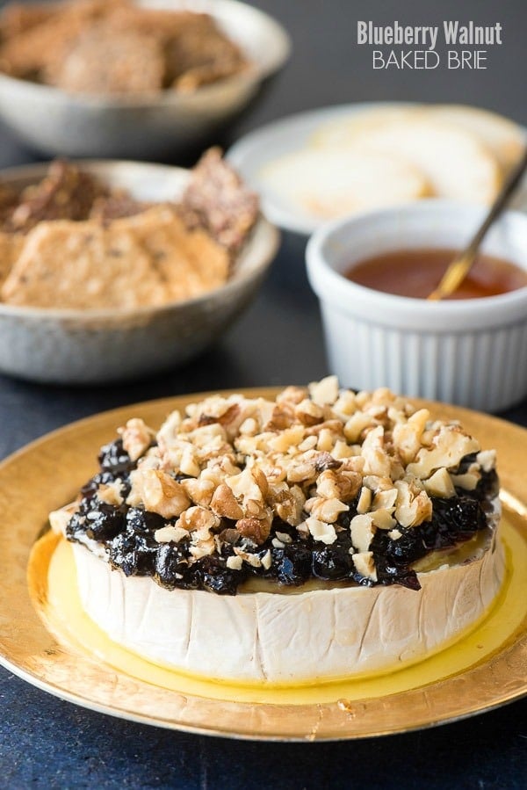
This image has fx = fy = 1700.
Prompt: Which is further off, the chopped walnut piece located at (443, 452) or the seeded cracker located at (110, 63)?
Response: the seeded cracker

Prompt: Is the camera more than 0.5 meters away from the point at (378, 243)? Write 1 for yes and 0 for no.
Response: 1

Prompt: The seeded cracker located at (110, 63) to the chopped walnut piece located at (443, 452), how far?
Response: around 0.356 meters

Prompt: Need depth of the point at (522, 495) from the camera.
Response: around 0.487 meters

